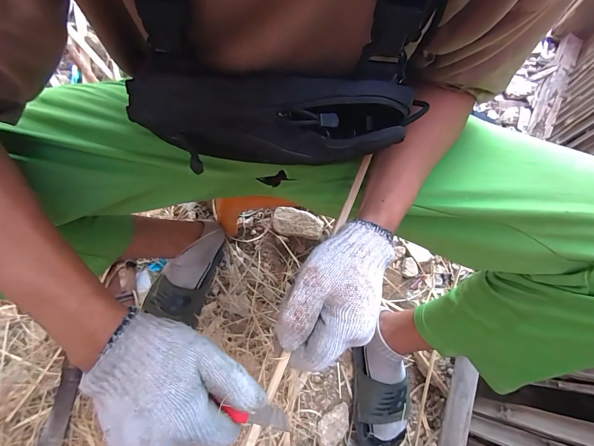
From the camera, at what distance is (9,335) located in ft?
2.090

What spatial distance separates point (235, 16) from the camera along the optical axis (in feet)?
0.721

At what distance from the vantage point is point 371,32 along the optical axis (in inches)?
9.16

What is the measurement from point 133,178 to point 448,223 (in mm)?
398

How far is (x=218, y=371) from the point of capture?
260 mm

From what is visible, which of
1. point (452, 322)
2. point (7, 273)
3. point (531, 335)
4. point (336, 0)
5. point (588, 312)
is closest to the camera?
point (336, 0)

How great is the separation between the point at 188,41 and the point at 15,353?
2.394 feet

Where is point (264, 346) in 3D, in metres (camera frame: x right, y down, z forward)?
(-0.069, 0.258, 0.673)

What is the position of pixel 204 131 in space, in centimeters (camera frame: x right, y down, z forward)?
(-7.6, -7.5, 26.5)

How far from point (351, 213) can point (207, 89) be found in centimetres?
19.0

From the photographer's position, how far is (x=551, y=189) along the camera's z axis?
1.006 feet

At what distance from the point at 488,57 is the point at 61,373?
82.5 centimetres

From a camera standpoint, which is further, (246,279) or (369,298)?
(246,279)

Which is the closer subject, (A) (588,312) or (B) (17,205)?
(B) (17,205)

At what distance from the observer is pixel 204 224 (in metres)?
0.658

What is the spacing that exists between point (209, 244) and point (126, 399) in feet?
1.396

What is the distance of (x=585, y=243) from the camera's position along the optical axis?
11.47 inches

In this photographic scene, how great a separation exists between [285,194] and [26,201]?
304 mm

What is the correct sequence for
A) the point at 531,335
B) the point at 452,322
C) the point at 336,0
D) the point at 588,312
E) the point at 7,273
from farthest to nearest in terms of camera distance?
the point at 452,322 > the point at 531,335 > the point at 588,312 > the point at 7,273 > the point at 336,0

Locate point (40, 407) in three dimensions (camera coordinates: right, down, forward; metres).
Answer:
(-0.467, 0.335, 0.587)

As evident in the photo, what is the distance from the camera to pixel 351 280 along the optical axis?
0.277 m

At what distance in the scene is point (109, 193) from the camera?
0.402 meters

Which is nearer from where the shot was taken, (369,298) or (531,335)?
(369,298)
